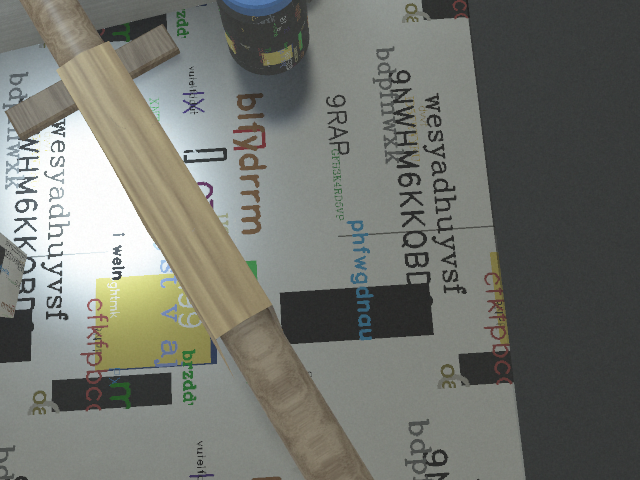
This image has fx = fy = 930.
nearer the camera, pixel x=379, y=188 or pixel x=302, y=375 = pixel x=302, y=375
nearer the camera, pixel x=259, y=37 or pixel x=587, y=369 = pixel x=259, y=37
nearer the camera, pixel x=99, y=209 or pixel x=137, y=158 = pixel x=137, y=158
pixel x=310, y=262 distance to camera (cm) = 77.9
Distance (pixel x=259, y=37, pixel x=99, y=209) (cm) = 20.2
